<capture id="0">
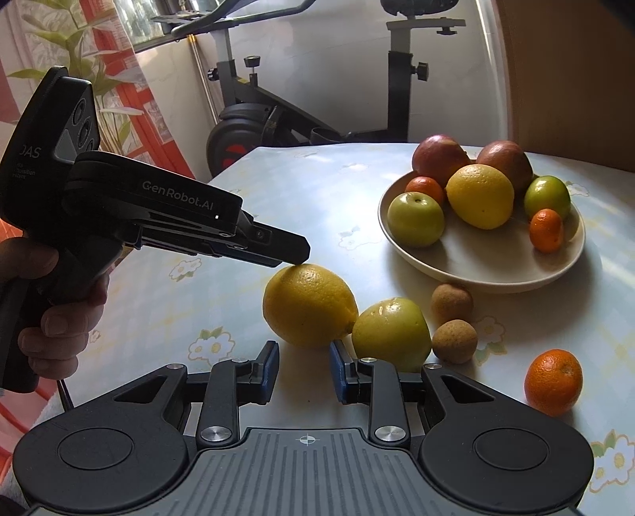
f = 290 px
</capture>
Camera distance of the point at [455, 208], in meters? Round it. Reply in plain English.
Relative to the camera, the point at [455, 208] sits at a depth of 0.22 metres.
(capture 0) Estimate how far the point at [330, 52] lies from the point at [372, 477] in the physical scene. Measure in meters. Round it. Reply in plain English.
Measured in 3D, the distance from the point at [372, 477] to the point at [330, 52] is 1.19 metres.
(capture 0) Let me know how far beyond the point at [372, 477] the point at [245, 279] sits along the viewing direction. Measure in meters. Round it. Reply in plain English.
The depth gap between the point at [372, 477] and the farther point at [245, 279] is 0.24 metres.
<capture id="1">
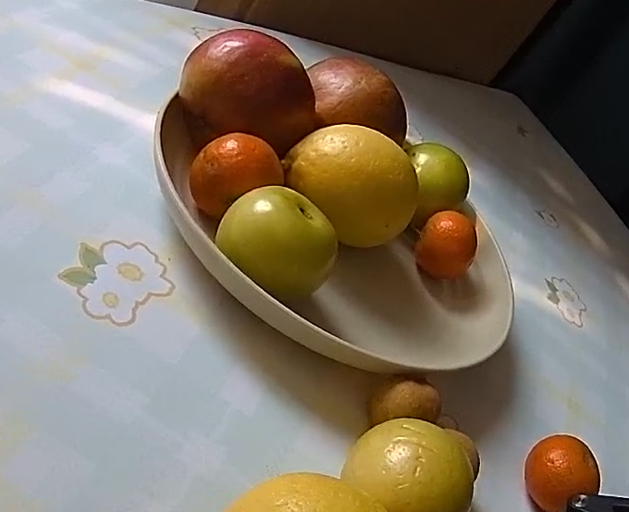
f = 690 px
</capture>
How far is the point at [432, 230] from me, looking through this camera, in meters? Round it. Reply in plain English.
The estimated depth of the point at [432, 230] from the camera is 0.35 metres.
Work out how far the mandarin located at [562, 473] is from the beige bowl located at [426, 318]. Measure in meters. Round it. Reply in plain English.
The distance separating the mandarin located at [562, 473] and the beige bowl located at [426, 318] is roughly 0.10 metres.
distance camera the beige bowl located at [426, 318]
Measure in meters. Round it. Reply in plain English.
Along the camera's viewing axis, the beige bowl located at [426, 318] is 0.33 metres out.
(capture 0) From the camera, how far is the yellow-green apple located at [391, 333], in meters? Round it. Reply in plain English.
The distance from the camera to the yellow-green apple located at [391, 333] is 0.13 metres.
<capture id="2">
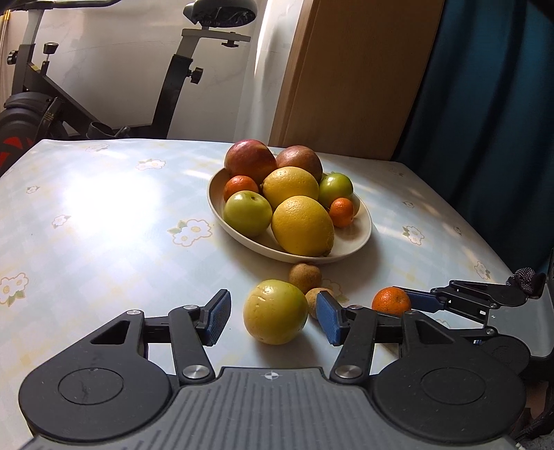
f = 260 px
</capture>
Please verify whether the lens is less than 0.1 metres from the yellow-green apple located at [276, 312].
No
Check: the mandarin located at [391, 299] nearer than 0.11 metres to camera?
No
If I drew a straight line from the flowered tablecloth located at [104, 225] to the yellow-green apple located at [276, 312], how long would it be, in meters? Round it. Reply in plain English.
distance from the flowered tablecloth located at [104, 225] to the yellow-green apple located at [276, 312] is roughly 0.21 metres
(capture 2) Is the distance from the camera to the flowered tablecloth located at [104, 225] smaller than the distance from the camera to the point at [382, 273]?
Yes
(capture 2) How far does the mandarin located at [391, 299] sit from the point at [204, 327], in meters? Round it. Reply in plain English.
The distance separating the point at [204, 327] and the mandarin located at [391, 299] is roughly 0.18 metres.
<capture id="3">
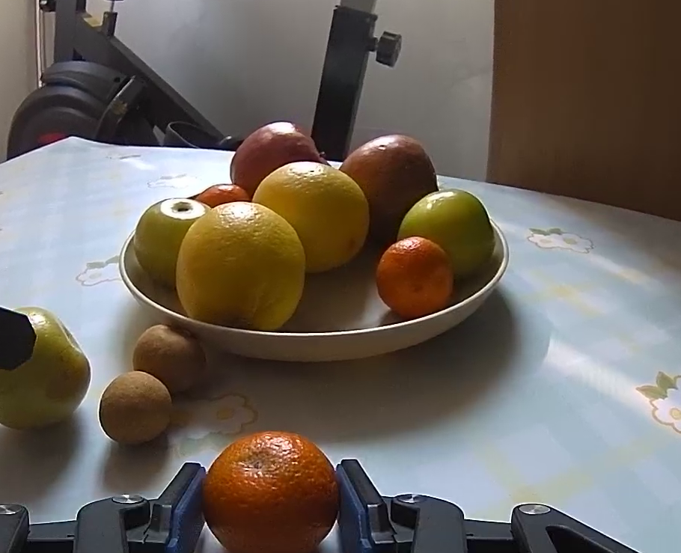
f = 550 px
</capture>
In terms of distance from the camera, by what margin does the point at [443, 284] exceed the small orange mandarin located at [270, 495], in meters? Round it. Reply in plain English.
The point at [443, 284] is farther from the camera than the small orange mandarin located at [270, 495] by 0.13 metres.
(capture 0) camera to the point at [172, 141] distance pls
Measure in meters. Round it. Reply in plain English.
The distance between the lens and the point at [172, 141] is 0.77 metres.
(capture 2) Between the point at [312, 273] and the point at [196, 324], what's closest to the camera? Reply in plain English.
Measured from the camera, the closer of the point at [312, 273] and the point at [196, 324] is the point at [196, 324].
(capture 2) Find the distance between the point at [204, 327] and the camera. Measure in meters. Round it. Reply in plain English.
From where the picture was taken, the point at [204, 327] is about 0.09 metres away.
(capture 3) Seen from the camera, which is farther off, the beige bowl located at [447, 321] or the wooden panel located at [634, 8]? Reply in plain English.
Of the beige bowl located at [447, 321] and the wooden panel located at [634, 8], the more distant from the viewpoint is the wooden panel.
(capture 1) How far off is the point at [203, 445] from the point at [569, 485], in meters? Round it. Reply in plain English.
The Euclidean distance from the point at [569, 485] to the point at [203, 445] measures 0.16 metres.
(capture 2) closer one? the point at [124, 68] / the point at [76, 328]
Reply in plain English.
Comparing the point at [124, 68] and the point at [76, 328], the smaller distance from the camera belongs to the point at [76, 328].
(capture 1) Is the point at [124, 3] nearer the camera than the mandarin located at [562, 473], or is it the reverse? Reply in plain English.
Between the mandarin located at [562, 473] and the point at [124, 3], the nearer to the camera turns out to be the mandarin located at [562, 473].
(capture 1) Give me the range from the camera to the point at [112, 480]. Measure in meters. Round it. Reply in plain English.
The range from the camera to the point at [112, 480] is 0.20 metres.
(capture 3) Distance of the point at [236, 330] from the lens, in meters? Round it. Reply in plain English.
Measured from the camera, the point at [236, 330] is 0.20 metres away.
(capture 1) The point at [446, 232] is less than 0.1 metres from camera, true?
No
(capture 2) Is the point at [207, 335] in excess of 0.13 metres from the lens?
No
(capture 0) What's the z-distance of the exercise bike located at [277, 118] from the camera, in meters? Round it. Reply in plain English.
Seen from the camera, the exercise bike located at [277, 118] lies at a depth of 0.85 metres.
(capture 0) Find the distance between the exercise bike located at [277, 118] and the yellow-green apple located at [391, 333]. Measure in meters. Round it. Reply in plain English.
The Euclidean distance from the exercise bike located at [277, 118] to the yellow-green apple located at [391, 333] measures 0.91 metres.
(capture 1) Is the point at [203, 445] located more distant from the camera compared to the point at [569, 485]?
No
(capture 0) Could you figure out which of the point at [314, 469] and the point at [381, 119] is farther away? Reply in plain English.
In terms of distance to the camera, between the point at [314, 469] and the point at [381, 119] the larger belongs to the point at [381, 119].
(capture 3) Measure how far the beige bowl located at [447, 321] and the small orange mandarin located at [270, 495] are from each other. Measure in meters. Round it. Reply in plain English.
A straight line from the beige bowl located at [447, 321] to the small orange mandarin located at [270, 495] would be 0.12 metres long.
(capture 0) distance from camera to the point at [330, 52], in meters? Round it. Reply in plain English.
The point at [330, 52] appears at a camera distance of 0.85 metres.
